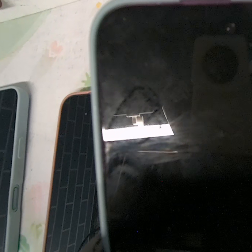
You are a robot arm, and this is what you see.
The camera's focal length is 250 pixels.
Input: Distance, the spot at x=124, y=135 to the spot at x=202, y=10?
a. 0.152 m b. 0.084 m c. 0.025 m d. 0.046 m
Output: d
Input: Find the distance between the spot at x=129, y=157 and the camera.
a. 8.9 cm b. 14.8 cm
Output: a
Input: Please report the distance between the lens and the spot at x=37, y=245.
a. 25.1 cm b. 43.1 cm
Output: a
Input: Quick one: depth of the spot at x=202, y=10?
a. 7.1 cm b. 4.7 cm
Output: a
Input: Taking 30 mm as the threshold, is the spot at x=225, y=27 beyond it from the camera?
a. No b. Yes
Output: b
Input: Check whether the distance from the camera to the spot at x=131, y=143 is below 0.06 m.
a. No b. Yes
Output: a
